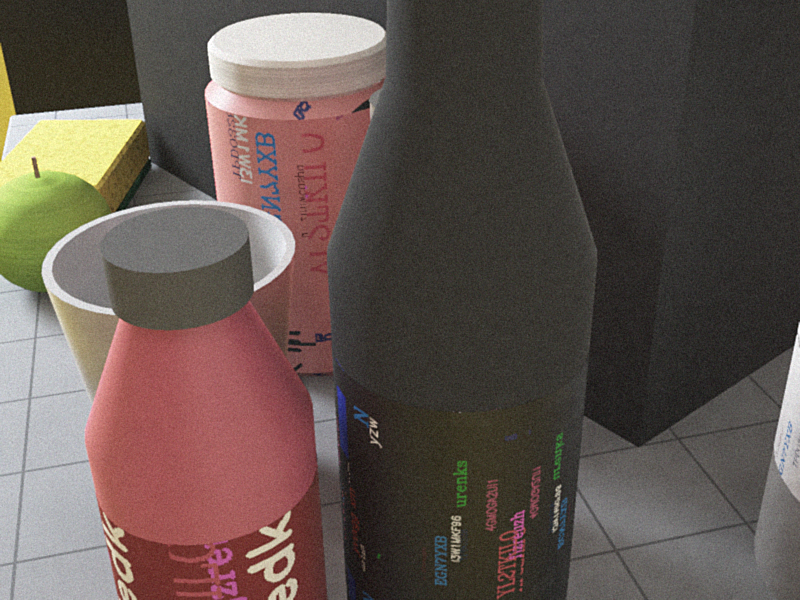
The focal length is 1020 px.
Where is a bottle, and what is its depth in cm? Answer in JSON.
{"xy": [200, 423], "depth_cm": 20.8}
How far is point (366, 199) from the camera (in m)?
0.208
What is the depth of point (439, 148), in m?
0.196
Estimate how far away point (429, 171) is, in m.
0.198
